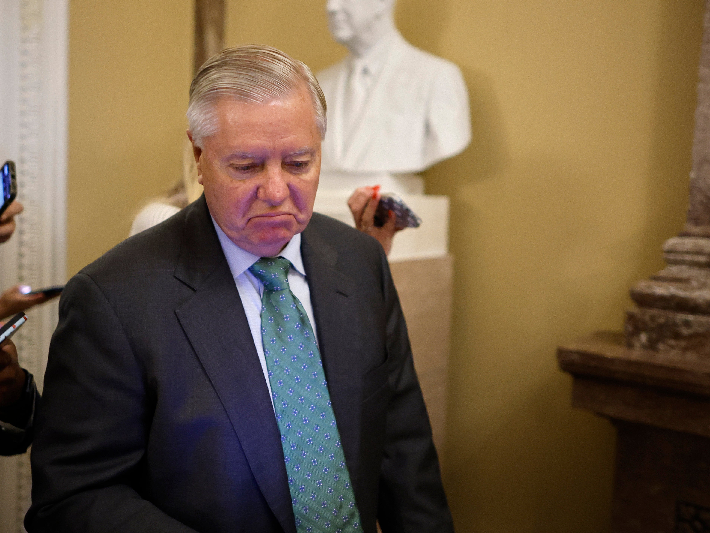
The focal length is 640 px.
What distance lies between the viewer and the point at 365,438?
117 centimetres

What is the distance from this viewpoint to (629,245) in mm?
2601

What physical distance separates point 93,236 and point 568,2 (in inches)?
91.9

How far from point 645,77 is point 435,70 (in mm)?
809

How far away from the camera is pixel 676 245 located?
6.84 ft

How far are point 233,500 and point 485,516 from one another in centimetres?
228

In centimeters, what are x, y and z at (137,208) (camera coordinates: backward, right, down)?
(-303, -104, -28)

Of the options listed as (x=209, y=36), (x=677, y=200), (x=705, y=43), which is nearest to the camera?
(x=705, y=43)

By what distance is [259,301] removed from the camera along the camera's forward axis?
3.75ft

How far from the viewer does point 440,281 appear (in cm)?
281

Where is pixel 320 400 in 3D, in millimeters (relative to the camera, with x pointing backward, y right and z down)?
(-1104, -60, 232)

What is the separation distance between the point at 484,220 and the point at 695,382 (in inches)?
52.3

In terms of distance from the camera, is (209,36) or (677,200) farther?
(209,36)

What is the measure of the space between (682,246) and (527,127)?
97 centimetres

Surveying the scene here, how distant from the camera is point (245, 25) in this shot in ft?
12.1

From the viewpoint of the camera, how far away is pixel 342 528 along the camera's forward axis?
3.57 ft

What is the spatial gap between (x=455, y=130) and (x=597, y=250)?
765 mm

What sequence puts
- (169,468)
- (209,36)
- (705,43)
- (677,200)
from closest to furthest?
(169,468) < (705,43) < (677,200) < (209,36)

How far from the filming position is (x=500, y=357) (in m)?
2.95

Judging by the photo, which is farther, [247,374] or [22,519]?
[22,519]

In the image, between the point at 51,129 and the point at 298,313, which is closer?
the point at 298,313

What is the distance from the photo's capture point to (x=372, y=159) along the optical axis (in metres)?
2.66

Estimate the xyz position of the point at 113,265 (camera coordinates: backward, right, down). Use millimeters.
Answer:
(-1028, -392, -1)
